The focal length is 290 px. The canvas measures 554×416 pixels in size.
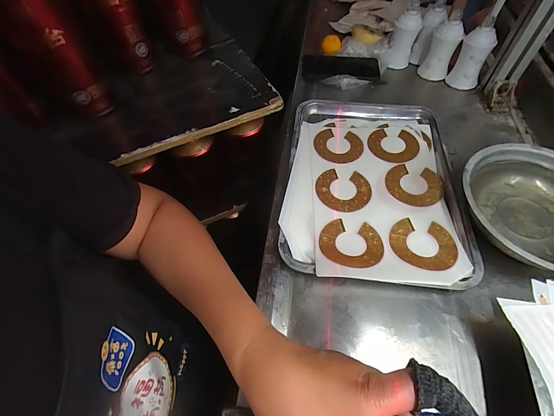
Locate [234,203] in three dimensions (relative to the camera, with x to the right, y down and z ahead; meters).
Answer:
(-0.091, -0.009, 0.619)

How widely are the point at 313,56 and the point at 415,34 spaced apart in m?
0.220

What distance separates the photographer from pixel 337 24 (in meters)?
0.790

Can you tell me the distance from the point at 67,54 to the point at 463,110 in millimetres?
684

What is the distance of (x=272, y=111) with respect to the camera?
1.508ft

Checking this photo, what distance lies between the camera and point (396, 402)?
182mm

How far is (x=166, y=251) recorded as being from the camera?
0.288 metres

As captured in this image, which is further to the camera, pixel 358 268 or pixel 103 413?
pixel 358 268

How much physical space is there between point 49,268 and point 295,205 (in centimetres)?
29.4

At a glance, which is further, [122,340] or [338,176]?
[338,176]

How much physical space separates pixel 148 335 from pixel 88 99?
0.370 m

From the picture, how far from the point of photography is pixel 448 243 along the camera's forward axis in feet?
1.262

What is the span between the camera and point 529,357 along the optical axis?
0.263m

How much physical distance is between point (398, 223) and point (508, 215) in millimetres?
155

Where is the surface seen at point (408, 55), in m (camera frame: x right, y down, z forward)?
(0.291, -0.338, 0.635)

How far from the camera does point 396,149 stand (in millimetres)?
491

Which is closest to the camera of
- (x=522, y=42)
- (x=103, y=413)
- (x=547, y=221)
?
(x=103, y=413)

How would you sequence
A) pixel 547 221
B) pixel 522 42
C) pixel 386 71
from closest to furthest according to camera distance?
pixel 547 221
pixel 522 42
pixel 386 71

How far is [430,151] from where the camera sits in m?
0.483

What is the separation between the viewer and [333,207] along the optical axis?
431mm

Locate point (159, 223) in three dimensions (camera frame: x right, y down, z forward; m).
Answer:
(-0.127, 0.017, 0.311)

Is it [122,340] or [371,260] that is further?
[371,260]

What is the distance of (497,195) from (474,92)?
0.278m
